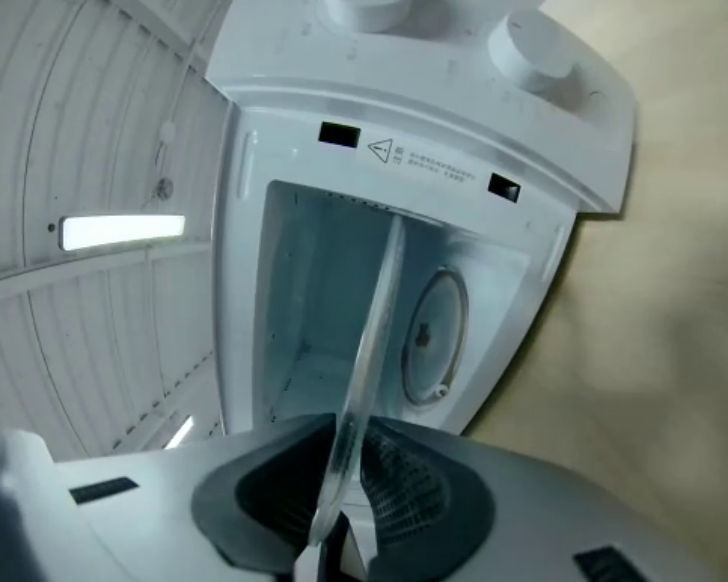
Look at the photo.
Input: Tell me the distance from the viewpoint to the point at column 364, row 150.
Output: Depth: 4.8 in.
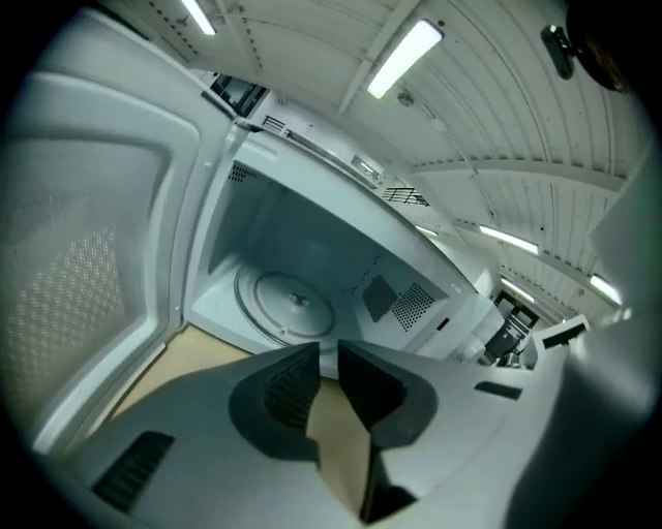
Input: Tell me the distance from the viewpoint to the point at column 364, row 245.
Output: Depth: 16.1 in.
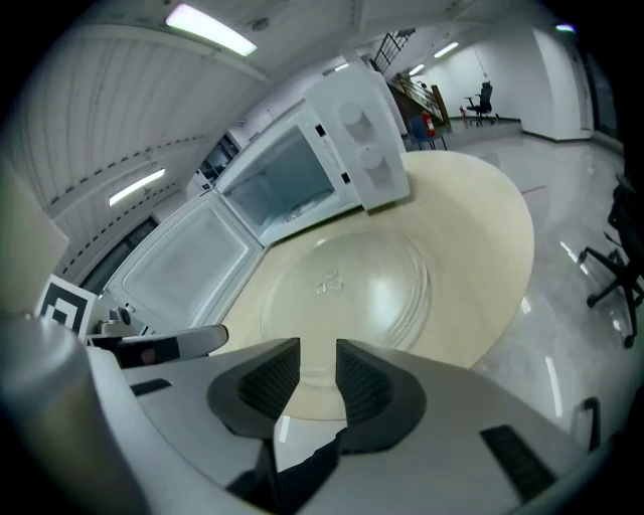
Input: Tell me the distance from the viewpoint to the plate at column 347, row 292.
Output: Depth: 8.1 in.
